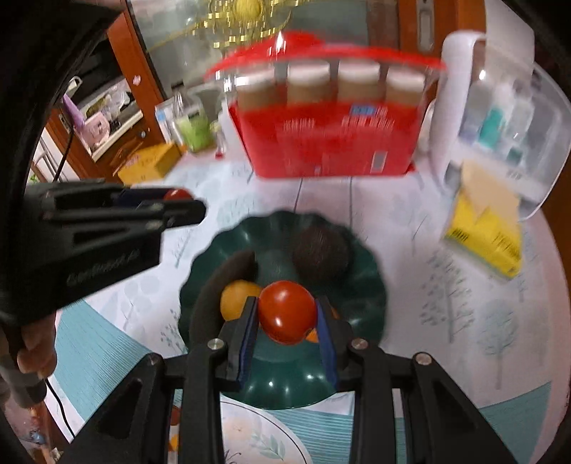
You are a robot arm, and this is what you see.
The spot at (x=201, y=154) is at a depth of 47.4 centimetres.
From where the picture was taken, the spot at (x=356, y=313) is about 21.4 centimetres away.
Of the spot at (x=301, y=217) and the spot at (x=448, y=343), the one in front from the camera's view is the spot at (x=448, y=343).
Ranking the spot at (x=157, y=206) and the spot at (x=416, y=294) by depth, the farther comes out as the spot at (x=416, y=294).
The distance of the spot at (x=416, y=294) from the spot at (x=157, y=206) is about 27.2 centimetres.
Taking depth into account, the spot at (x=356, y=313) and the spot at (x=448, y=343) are 12.7 centimetres apart.
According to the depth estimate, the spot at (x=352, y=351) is 6.9 centimetres from the camera.
